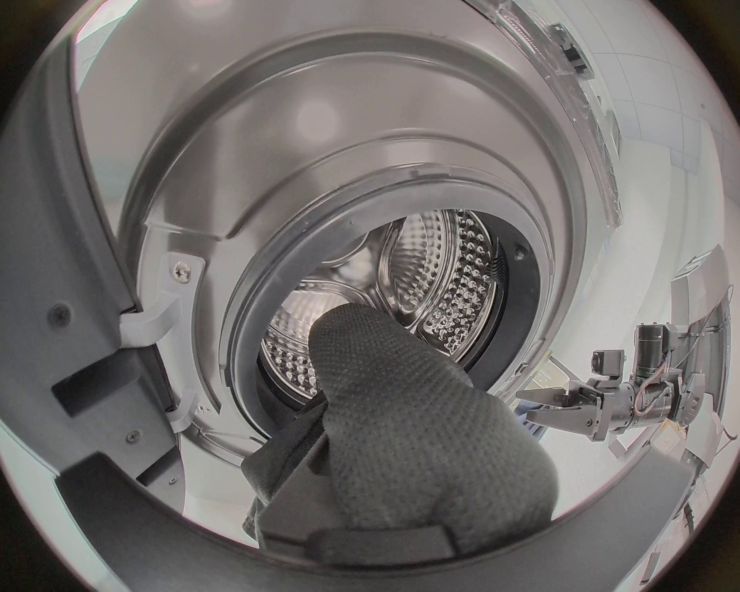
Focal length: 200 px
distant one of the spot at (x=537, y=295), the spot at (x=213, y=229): spot at (x=537, y=295)
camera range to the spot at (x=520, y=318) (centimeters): 21
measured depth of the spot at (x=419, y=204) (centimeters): 9
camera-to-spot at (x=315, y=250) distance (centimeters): 9
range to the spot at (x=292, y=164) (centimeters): 7
